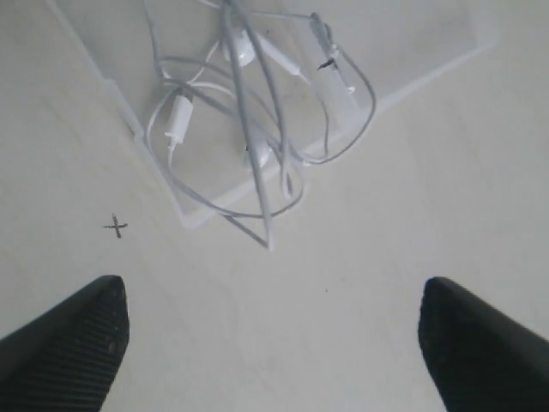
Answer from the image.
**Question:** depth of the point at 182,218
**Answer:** Around 196 millimetres.

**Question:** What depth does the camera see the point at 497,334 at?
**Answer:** Estimated at 87 millimetres.

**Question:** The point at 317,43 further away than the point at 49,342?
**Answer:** Yes.

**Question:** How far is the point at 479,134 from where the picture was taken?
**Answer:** It's about 237 millimetres away.

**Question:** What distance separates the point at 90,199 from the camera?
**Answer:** About 186 millimetres from the camera.

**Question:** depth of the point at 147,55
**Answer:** Depth: 191 millimetres.

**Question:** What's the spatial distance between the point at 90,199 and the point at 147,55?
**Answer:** Estimated: 69 millimetres.

